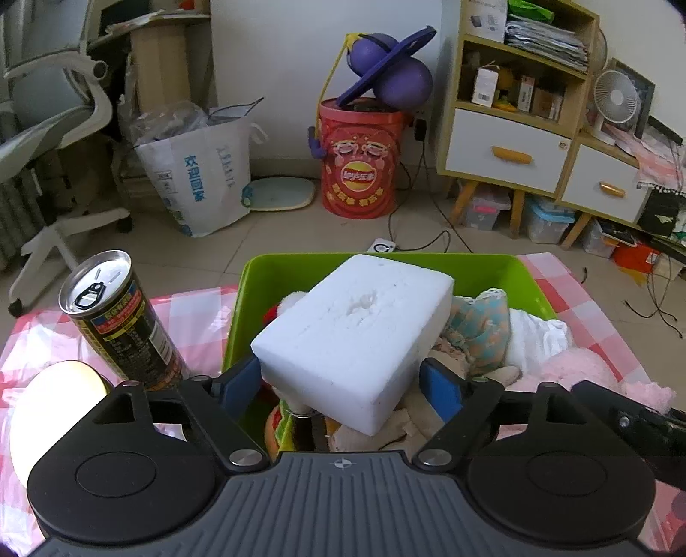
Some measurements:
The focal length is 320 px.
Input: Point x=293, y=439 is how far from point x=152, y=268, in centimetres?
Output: 85.8 cm
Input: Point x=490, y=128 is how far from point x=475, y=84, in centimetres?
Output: 12.5 cm
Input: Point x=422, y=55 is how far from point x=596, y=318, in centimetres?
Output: 88.2 cm
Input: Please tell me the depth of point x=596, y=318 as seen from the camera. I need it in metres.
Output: 0.299 m
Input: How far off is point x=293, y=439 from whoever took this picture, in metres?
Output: 0.143 m
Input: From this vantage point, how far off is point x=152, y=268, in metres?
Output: 0.810 m
